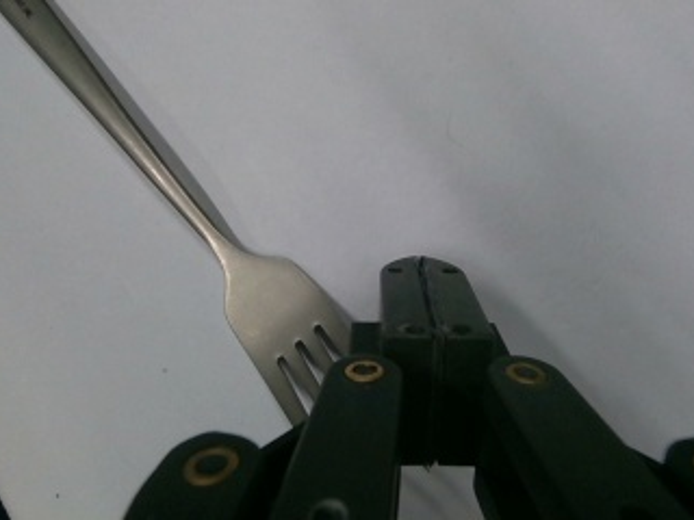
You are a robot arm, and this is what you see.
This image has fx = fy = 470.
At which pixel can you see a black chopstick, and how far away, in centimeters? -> I can't answer that: there isn't a black chopstick in the photo.
Find the distance between pixel (x=70, y=252) and the camera. Measure in centimeters. -> Approx. 12.9 cm
What is the distance between the camera and pixel (x=309, y=98), in centimeters? -> Approx. 12.7 cm
